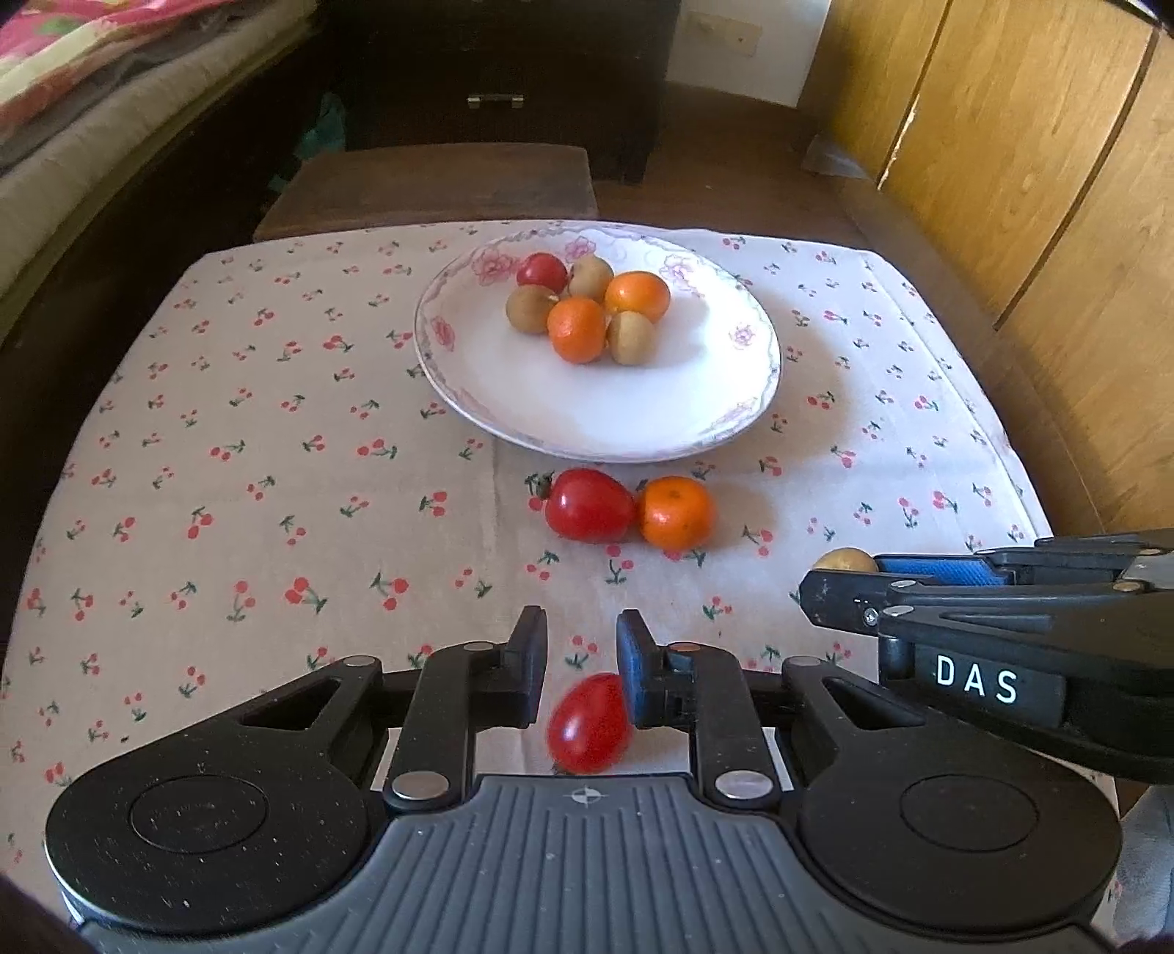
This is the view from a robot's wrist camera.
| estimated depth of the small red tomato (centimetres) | 17 |
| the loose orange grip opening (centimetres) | 3 |
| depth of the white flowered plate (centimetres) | 27 |
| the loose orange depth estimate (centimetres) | 22 |
